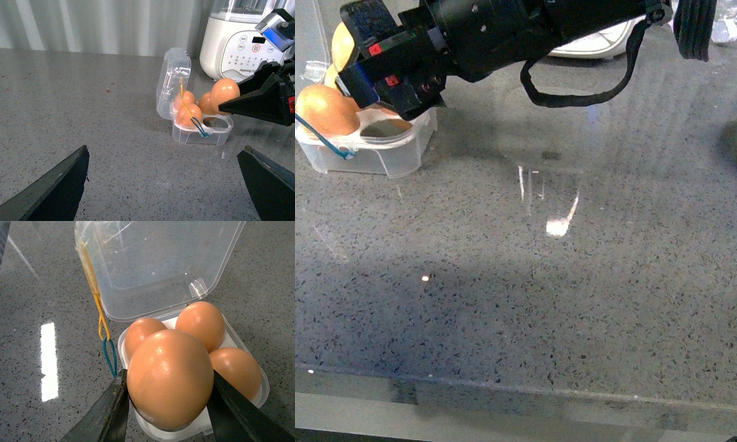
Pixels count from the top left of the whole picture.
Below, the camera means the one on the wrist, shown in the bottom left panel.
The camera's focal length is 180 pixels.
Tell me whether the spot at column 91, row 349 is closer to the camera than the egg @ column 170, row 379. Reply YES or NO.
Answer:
NO
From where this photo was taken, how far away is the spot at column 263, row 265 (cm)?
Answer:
26.5 cm
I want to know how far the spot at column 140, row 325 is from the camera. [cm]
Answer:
13.9 cm
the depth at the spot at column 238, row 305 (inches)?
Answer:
8.8 in
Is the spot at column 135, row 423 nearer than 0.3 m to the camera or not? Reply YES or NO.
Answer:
YES
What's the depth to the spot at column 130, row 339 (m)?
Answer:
0.140 m
